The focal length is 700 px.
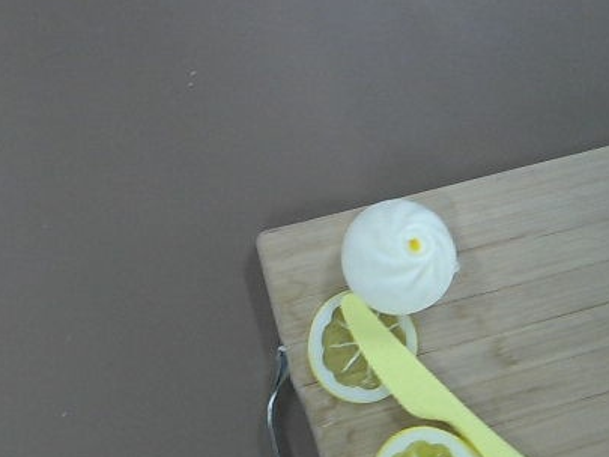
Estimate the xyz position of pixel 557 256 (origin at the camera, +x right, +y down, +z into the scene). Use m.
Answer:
(0.136, 0.015, 0.388)

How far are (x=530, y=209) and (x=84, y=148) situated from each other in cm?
25.1

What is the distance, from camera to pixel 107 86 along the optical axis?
0.40 metres

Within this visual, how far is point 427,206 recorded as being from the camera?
38.8 cm

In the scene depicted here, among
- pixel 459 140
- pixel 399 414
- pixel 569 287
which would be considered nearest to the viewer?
pixel 399 414

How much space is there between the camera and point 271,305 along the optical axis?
383 millimetres

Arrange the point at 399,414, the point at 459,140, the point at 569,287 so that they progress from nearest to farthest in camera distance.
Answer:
the point at 399,414 → the point at 569,287 → the point at 459,140

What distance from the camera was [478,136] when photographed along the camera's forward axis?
1.401 ft

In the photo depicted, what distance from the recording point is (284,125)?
412 millimetres

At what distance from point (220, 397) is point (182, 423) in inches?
0.93

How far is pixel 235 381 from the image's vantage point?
37.3cm

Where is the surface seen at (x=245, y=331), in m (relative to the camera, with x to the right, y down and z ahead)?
(-0.032, 0.056, 0.380)

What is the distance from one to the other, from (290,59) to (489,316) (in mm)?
188

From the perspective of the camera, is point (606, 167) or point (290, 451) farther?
point (606, 167)

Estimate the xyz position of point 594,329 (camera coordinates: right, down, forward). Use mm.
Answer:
(153, 54, 380)

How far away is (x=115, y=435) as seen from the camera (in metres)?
0.36

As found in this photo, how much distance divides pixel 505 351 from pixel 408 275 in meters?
0.07

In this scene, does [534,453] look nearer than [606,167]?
Yes

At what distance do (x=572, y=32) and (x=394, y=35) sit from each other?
0.12 meters

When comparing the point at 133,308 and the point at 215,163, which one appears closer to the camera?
the point at 133,308

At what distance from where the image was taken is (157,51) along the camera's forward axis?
0.41m

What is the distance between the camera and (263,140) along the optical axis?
1.337 ft
